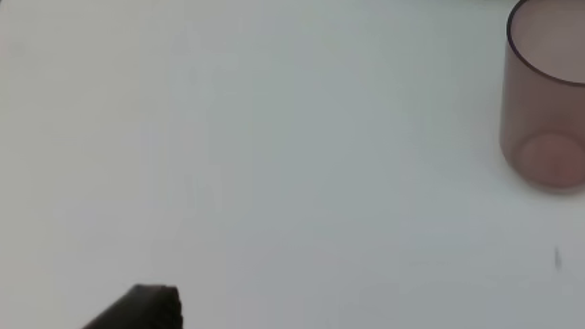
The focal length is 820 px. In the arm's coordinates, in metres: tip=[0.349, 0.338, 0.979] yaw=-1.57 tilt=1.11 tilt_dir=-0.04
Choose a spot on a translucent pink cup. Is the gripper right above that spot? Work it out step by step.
Translucent pink cup: at (576, 87)
Where the gripper would land: below the image
Gap right in the image: about 0.083 m
Gap up in the image: about 0.182 m
Image right, in the arm's axes = (cos(yaw), sin(yaw)) = (cos(-1.57), sin(-1.57)) = (0.001, -1.000)
Image up, in the arm's axes = (-sin(yaw), cos(yaw)) = (1.000, 0.001)
Move = gap right * image right + gap up * image up = 0.083 * (0.001, -1.000) + 0.182 * (1.000, 0.001) = (0.182, -0.083) m
Goal = tip + move = (0.349, 0.338) + (0.182, -0.083) = (0.531, 0.255) m
Length of the move = sqrt(0.182^2 + (-0.083)^2) = 0.200 m
Lined up (within 0.02 m)? 0.200 >= 0.02, so no
